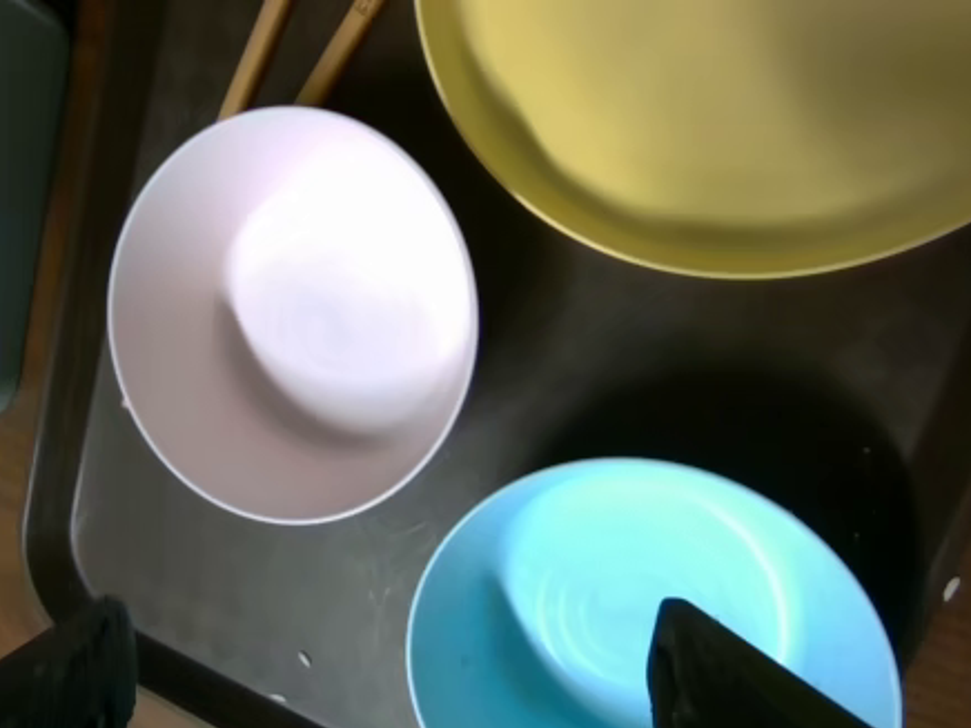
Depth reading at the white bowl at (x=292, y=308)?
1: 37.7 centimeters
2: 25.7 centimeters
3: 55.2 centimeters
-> 2
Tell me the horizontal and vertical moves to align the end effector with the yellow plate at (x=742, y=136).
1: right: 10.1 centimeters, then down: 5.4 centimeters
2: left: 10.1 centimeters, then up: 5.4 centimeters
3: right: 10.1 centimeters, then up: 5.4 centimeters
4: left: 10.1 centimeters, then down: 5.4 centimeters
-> 3
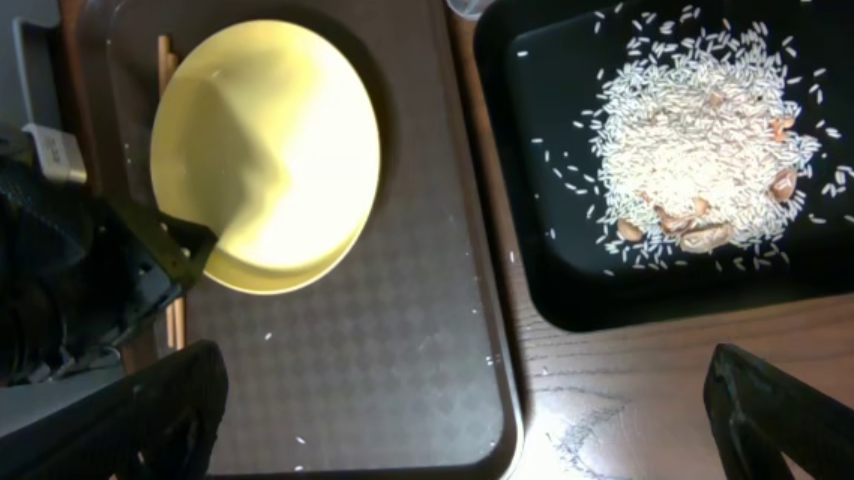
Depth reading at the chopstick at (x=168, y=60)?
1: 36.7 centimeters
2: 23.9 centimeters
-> 1
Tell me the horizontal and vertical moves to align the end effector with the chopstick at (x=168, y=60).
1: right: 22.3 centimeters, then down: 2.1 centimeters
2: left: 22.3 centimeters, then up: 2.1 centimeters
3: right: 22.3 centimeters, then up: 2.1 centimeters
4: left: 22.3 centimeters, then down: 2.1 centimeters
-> 2
